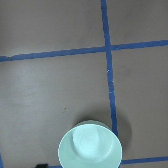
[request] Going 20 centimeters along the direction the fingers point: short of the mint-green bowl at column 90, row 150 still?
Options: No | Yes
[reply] Yes
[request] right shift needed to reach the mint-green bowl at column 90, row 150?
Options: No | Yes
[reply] No
